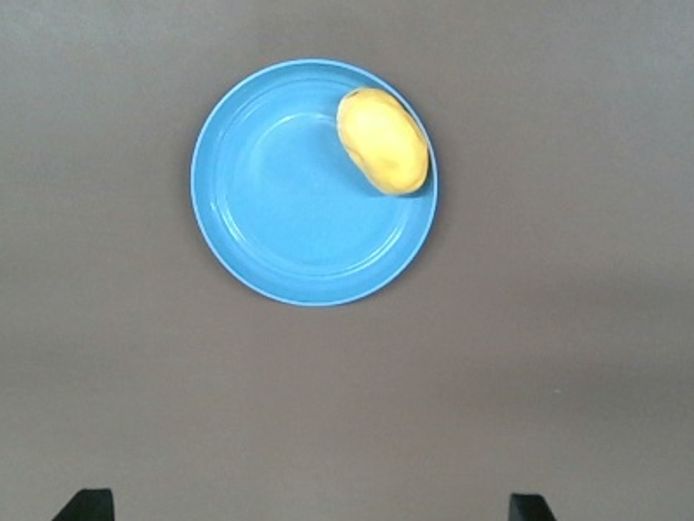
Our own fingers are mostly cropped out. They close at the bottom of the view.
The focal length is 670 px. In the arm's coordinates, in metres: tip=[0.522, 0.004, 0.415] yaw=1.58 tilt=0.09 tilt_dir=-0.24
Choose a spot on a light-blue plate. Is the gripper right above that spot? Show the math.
Light-blue plate: pixel (294, 219)
Where the gripper would land: (354, 238)
Gap right in the picture ≈ -0.052 m
Gap up in the picture ≈ 0.015 m
Picture right, in the arm's axes = (cos(yaw), sin(yaw)) = (cos(1.58), sin(1.58)) = (-0.009, 1.000)
Picture up, in the arm's axes = (-sin(yaw), cos(yaw)) = (-1.000, -0.009)
Move = gap right × picture right + gap up × picture up = -0.052 × (-0.009, 1.000) + 0.015 × (-1.000, -0.009) = (-0.015, -0.052) m
Target = tip + move = (0.522, 0.004) + (-0.015, -0.052) = (0.507, -0.048) m
Distance to move = √((-0.015)² + (-0.052)²) = 0.054 m
Lined up (within 0.02 m)? 0.054 ≥ 0.02, so no
